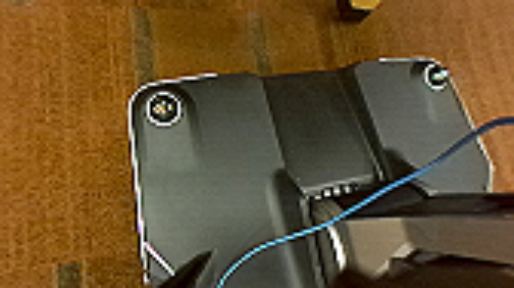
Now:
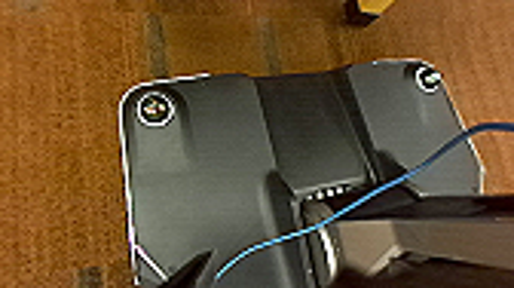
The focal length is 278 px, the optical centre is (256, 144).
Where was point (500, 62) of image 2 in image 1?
[500, 60]
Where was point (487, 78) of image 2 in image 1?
[488, 76]
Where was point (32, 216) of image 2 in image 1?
[11, 210]
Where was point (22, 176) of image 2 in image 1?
[3, 169]
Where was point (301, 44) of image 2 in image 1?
[291, 40]
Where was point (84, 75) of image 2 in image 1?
[68, 69]
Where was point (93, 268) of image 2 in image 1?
[72, 264]
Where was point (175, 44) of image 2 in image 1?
[162, 39]
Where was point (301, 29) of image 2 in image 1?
[292, 25]
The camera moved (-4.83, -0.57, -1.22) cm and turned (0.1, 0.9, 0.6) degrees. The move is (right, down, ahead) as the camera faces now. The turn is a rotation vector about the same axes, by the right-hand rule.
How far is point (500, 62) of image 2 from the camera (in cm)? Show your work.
In image 1: (500, 60)
Lens distortion: small
Corrected for the turn = (500, 60) rotated by (-0.1, -0.9, -0.6) degrees = (491, 59)
Shift in x = 491 - 500 = -9 px, too small to triangulate
Depth: about 107.2 cm
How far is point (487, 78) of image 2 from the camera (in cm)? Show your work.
In image 1: (488, 76)
Lens distortion: small
Corrected for the turn = (488, 76) rotated by (-0.1, -0.9, -0.6) degrees = (480, 75)
Shift in x = 480 - 487 = -7 px, too small to triangulate
Depth: about 104.2 cm
